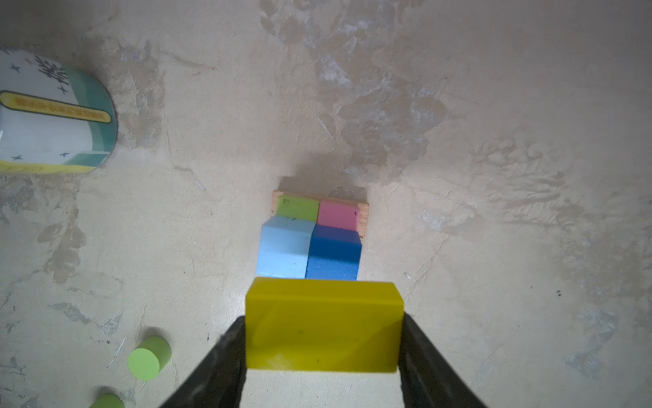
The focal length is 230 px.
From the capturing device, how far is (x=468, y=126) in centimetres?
17.6

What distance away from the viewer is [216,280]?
0.206 meters

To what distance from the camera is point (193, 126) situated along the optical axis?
0.623 ft

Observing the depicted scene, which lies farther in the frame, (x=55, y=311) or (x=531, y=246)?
(x=55, y=311)

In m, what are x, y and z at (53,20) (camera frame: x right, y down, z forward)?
(-0.219, -0.137, 0.187)

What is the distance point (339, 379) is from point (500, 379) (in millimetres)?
140

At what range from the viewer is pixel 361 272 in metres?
0.196

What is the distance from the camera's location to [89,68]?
0.189m

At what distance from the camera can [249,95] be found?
18.4 centimetres

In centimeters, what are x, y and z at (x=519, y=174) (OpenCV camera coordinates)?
(15.3, -1.9, 17.8)

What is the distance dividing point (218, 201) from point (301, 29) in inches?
5.69

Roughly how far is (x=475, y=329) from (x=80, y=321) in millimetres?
365

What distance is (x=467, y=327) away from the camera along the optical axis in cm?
19.6

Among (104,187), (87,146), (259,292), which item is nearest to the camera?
(259,292)

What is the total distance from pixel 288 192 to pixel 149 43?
0.158 m

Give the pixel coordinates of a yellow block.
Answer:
(324, 325)

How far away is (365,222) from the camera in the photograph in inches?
6.93

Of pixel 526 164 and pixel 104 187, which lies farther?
pixel 104 187

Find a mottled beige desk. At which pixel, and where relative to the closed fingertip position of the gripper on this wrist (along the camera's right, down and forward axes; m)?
(494,105), offset (0.131, -0.118, 0.079)
